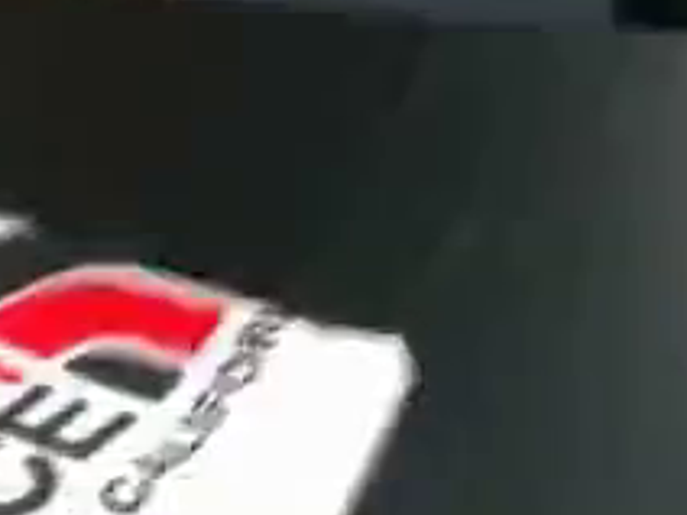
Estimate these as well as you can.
> Find the depth of the spot at (218, 319).
326 millimeters
> Give me the depth of the spot at (665, 276).
371 millimeters
> Give me the depth of the spot at (588, 195).
420 millimeters
